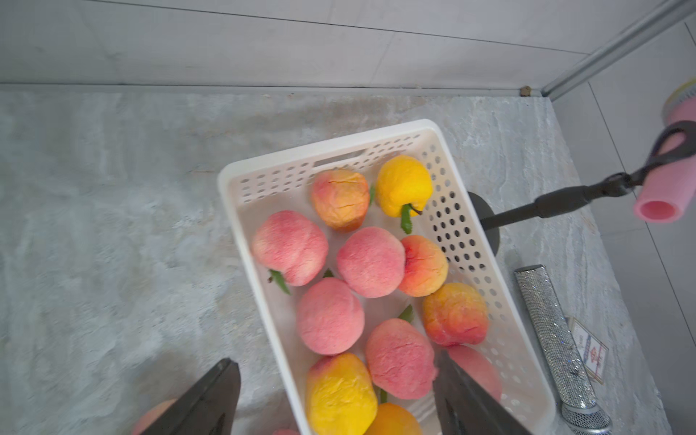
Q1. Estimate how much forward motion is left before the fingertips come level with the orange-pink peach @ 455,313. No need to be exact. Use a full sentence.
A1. Counting only the direction the gripper points, the orange-pink peach @ 455,313 is ahead of the jaw tips by 13 cm.

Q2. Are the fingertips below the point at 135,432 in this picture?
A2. No.

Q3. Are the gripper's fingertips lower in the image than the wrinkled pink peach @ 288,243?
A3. Yes.

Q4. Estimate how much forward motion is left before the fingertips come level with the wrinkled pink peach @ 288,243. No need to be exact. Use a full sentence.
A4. Counting only the direction the gripper points, the wrinkled pink peach @ 288,243 is ahead of the jaw tips by 13 cm.

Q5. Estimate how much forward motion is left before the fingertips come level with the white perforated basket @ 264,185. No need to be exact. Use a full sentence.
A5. Counting only the direction the gripper points, the white perforated basket @ 264,185 is ahead of the jaw tips by 17 cm.

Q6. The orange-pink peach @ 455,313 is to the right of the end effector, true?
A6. yes

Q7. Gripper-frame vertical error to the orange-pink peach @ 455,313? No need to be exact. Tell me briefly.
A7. Go 11 cm down.

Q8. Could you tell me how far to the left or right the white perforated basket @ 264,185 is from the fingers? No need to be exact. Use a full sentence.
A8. The lateral shift required before the jaws line up with the white perforated basket @ 264,185 is 8 cm to the left.

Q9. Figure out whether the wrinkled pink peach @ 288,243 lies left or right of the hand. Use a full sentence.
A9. From the hand's current position, the wrinkled pink peach @ 288,243 is to the left.

